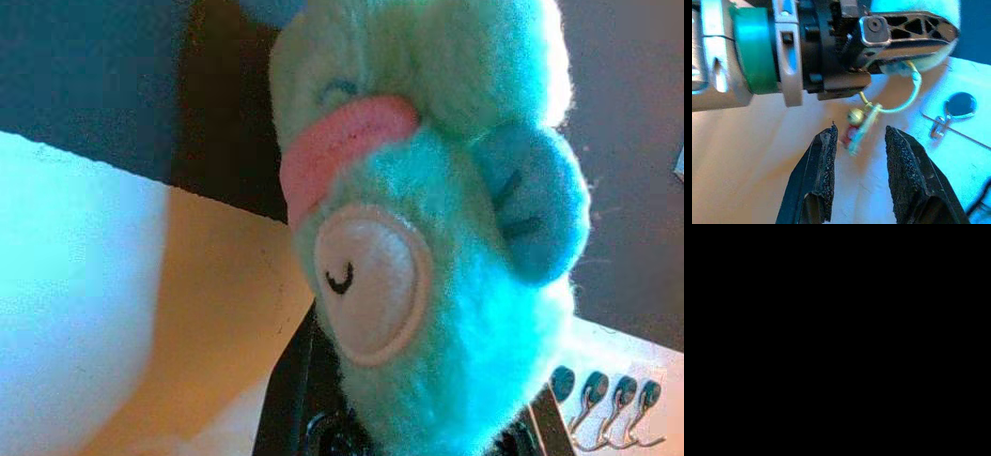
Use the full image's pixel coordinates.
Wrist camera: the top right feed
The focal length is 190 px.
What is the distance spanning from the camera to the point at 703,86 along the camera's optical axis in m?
0.084

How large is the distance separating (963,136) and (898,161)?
3.15 inches

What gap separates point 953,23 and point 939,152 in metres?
0.089

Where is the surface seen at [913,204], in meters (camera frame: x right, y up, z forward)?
(0.026, -0.034, 0.068)

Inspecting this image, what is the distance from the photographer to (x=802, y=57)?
3.86 inches

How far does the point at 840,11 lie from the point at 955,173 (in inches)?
5.04

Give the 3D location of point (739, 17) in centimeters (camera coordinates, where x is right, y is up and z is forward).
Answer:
(-4.8, 4.3, 8.8)

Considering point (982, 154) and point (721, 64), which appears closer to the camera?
point (721, 64)

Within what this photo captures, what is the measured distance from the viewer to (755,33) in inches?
3.48

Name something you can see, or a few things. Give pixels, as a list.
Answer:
- keys [859,126]

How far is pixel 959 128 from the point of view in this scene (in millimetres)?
137

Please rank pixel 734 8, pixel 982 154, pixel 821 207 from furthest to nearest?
1. pixel 982 154
2. pixel 734 8
3. pixel 821 207

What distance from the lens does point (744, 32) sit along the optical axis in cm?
8.7

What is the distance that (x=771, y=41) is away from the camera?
91 millimetres

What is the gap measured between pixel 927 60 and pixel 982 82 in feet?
0.169

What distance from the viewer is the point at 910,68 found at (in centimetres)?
12.5

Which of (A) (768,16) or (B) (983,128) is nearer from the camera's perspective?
(A) (768,16)

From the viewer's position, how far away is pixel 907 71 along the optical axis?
12.7cm
